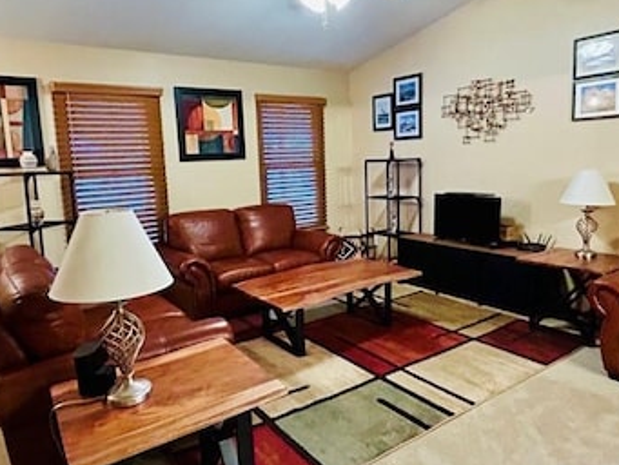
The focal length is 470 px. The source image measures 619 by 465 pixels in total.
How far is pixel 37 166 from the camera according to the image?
12.7 feet

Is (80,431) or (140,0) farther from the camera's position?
(140,0)

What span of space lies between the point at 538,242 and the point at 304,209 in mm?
2688

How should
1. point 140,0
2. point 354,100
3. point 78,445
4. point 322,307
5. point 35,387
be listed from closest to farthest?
point 78,445, point 35,387, point 140,0, point 322,307, point 354,100

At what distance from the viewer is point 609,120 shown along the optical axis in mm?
3467

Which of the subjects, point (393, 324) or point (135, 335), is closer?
point (135, 335)

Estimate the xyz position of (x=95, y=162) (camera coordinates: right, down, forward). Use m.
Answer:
(-1.91, -0.64, 4.26)

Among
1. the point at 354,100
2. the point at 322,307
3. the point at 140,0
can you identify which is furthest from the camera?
the point at 354,100

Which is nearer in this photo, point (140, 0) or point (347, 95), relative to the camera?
point (140, 0)

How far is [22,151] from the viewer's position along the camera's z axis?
12.8 ft

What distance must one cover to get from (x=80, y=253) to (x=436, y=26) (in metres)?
4.27

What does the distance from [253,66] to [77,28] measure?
5.89ft

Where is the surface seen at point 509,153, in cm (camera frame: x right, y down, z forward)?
(183, -73, 419)

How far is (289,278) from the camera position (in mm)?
3587

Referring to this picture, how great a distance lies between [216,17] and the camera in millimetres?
3904

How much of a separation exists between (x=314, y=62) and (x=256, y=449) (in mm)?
4225

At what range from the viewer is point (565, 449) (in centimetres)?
222

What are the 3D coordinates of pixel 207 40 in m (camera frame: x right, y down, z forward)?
(-0.93, -1.78, 4.32)

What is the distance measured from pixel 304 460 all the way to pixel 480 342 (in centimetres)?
178

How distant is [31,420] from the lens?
194 centimetres

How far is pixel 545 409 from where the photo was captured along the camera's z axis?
2548mm

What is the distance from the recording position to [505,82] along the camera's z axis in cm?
410

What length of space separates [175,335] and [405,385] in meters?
1.41
